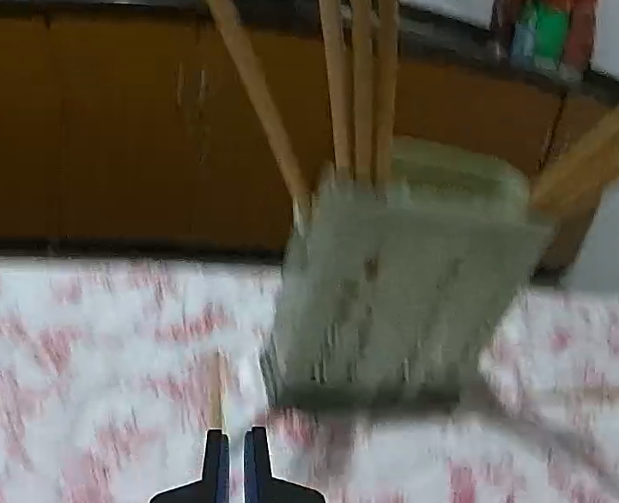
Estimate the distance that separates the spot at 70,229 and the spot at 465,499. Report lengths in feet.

4.6

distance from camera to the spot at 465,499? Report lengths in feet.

0.9

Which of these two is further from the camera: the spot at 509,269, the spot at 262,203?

spot at 262,203

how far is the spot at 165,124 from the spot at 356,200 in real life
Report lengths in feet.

4.0

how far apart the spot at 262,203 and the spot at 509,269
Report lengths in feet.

4.3

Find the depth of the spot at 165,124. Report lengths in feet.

4.4

